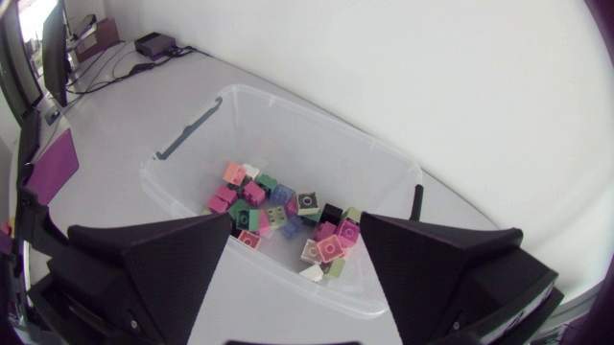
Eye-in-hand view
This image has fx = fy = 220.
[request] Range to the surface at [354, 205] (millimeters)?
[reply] It's roughly 336 millimeters from the lens.
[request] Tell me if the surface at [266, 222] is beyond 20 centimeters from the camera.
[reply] yes
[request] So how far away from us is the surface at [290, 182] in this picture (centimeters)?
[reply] Depth: 36.9 centimeters.
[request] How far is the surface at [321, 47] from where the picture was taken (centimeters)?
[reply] That's 45.3 centimeters.
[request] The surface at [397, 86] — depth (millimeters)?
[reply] About 411 millimeters.
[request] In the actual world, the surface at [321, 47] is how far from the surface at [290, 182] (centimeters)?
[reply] Somewhere around 31.8 centimeters.
